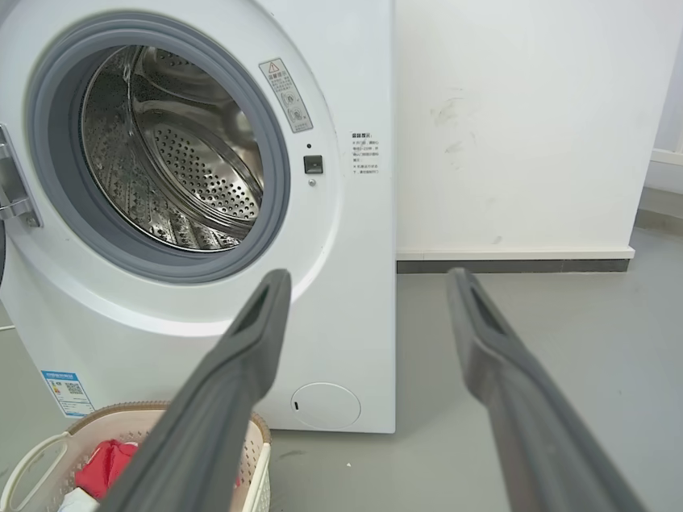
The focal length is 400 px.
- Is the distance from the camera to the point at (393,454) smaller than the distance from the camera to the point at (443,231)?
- yep
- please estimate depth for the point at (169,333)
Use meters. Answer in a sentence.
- That's 0.608 metres.
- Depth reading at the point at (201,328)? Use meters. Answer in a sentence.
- The depth is 0.606 metres.
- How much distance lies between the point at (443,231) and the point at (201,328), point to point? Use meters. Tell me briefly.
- approx 0.736 metres
